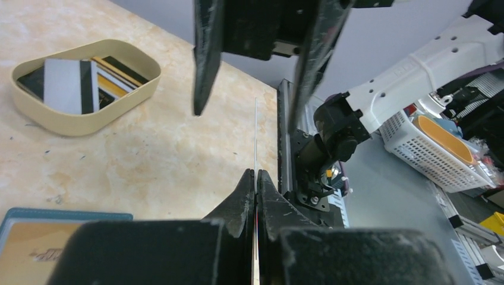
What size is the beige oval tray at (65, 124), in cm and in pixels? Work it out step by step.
True span ≈ 18.9 cm
Opposite edges: (18, 108), (160, 68)
Span in pixels = √((160 - 18)² + (108 - 68)²) = 148 px
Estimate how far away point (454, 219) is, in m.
0.667
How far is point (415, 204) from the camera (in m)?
0.641
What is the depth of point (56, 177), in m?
0.270
